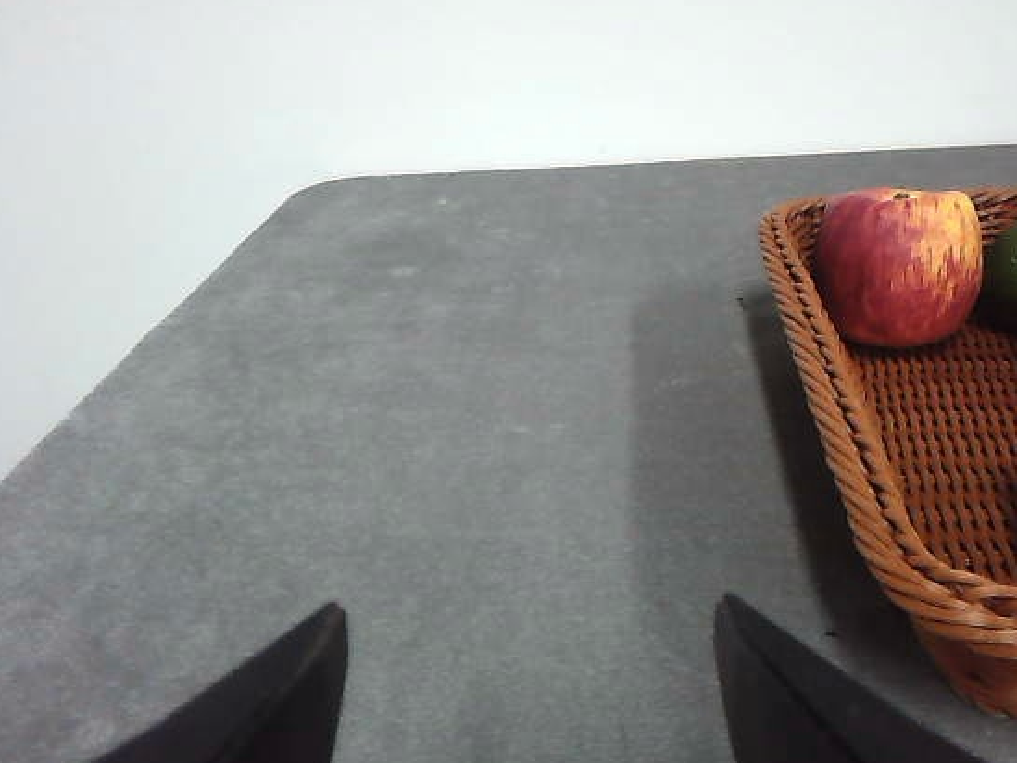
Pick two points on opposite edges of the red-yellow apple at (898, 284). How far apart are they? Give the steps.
Real span ≈ 6.8 cm
Edge pixels: (898, 189), (898, 347)
Apparent span = 347 - 189 = 158 px
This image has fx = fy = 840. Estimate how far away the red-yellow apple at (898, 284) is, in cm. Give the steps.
Depth = focal length × real span / apparent span = 840 × 6.8 / 158 = 36.2 cm
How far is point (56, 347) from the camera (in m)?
0.822
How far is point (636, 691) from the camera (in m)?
0.253
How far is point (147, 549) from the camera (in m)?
0.327
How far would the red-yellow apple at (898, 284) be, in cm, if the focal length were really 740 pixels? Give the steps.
Depth = focal length × real span / apparent span = 740 × 6.8 / 158 = 31.8 cm
